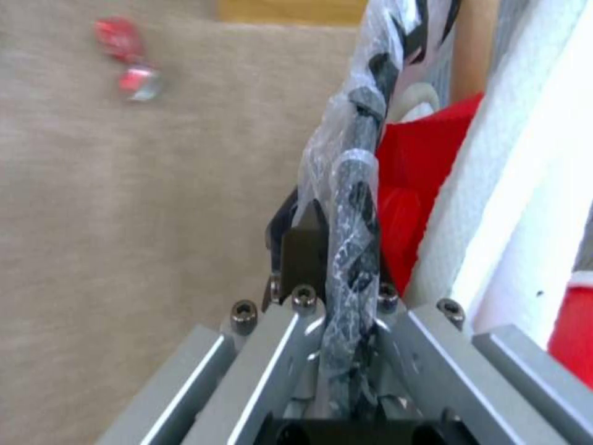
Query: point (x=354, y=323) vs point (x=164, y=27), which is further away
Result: point (x=164, y=27)
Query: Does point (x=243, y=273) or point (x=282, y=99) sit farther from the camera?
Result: point (x=282, y=99)
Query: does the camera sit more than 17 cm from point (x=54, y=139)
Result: yep
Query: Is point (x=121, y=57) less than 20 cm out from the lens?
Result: nope
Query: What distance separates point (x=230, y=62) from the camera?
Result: 53.8 cm
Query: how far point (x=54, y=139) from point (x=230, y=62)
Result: 28.6 cm
